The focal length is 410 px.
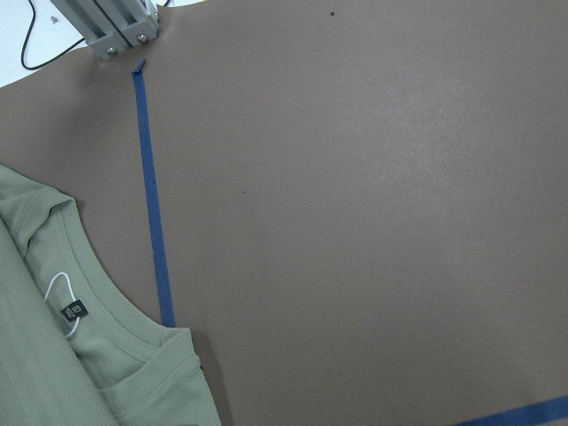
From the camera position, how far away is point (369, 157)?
29.5cm

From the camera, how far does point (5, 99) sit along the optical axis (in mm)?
421

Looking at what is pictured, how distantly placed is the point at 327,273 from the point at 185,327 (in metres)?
0.102

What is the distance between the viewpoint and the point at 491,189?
0.869ft

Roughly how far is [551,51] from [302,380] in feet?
0.931

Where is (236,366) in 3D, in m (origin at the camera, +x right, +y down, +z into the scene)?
(-0.031, 0.098, 0.261)

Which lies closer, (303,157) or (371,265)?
(371,265)

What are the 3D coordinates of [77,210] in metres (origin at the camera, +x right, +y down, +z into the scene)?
(-0.173, -0.001, 0.343)

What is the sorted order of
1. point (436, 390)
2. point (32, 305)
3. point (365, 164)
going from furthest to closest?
point (32, 305), point (365, 164), point (436, 390)

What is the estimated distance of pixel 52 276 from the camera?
1.066 ft

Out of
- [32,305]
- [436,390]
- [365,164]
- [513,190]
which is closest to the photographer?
[436,390]

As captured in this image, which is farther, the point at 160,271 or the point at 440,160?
the point at 160,271

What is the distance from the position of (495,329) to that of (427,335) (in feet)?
0.124

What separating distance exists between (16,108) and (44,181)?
0.348 ft

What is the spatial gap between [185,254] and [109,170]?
0.113 m

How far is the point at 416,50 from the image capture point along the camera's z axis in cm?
31.9

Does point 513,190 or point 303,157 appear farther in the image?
point 303,157

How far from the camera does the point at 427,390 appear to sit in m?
0.230

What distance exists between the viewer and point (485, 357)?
0.753 ft

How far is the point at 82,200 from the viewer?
0.347 m

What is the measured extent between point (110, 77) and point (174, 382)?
0.940 ft

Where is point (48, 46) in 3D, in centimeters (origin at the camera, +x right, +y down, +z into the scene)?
(-35.3, -24.6, 60.9)

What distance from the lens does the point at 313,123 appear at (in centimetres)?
31.7
